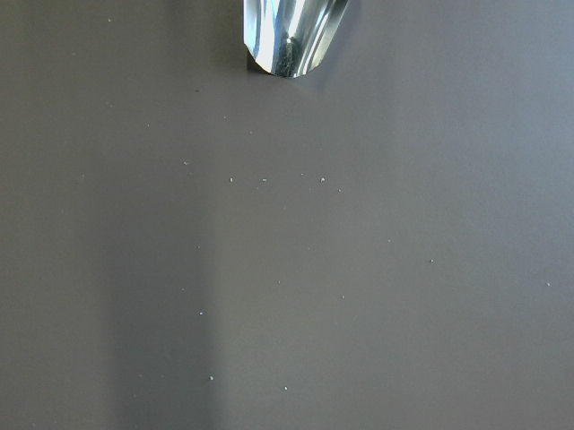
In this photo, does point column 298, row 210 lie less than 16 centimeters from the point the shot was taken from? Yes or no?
No.
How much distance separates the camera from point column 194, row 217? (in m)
Estimated at 0.364 meters.
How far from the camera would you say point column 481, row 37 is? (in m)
I'd say 0.370 meters.
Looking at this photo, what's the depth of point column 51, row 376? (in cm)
About 36.0 centimeters.
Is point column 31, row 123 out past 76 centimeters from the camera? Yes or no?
No.
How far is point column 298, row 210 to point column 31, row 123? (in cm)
Somewhere around 24.4 centimeters.
